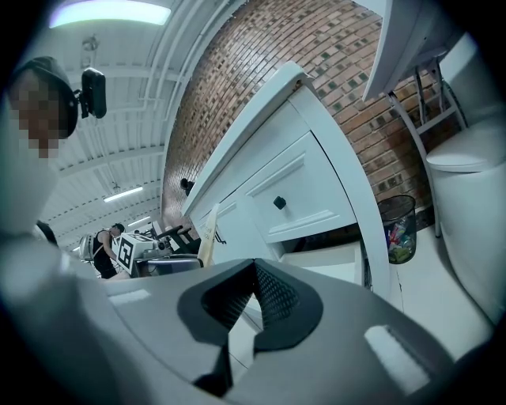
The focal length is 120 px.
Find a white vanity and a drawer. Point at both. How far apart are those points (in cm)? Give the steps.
White vanity: at (285, 176), depth ≈ 28.4 cm
Drawer: at (301, 176), depth ≈ 25.9 cm
Offset across the image ≈ 3.1 cm
Depth offset = 28.4 - 25.9 = 2.5 cm
Straight-line distance = √(offset across the image² + depth offset²) = √(3.1² + 2.5²) = 4.0 cm
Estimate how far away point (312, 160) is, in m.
0.230
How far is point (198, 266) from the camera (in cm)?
17.9
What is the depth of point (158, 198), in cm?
366.4
